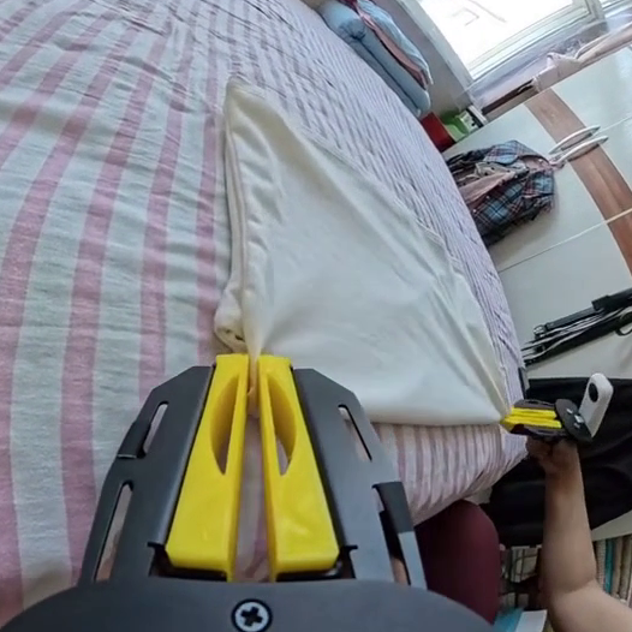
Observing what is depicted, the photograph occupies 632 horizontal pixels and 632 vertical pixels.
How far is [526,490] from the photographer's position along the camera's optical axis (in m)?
1.593

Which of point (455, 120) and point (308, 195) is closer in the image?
point (308, 195)

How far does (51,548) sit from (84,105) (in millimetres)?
348

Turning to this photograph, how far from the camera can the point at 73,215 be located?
0.602ft

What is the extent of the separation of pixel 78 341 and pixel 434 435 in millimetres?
411

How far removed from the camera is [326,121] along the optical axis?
62.5 cm

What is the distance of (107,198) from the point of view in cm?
21.1

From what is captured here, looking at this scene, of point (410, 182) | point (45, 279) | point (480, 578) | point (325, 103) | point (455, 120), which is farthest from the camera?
point (455, 120)

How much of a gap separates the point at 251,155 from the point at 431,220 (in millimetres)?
691

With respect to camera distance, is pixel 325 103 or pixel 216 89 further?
pixel 325 103

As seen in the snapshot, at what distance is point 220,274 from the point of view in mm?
259

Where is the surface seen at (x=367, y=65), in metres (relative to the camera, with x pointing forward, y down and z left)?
(1.566, -1.332, -0.337)

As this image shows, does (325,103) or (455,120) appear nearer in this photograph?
(325,103)

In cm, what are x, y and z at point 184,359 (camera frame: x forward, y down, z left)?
(20.1, 2.7, 8.3)

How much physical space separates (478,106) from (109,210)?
3.512 meters

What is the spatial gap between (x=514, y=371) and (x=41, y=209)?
1.273 m

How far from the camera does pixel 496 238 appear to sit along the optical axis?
2253mm

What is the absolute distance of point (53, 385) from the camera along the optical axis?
0.454 ft

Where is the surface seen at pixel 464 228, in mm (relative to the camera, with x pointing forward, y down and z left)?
(1316, -354, -608)

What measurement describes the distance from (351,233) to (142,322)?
313 millimetres

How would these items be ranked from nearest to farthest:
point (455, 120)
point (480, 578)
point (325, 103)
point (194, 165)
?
point (194, 165) < point (480, 578) < point (325, 103) < point (455, 120)

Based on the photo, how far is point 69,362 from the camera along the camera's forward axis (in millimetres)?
149

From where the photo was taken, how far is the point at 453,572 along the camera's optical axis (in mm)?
462
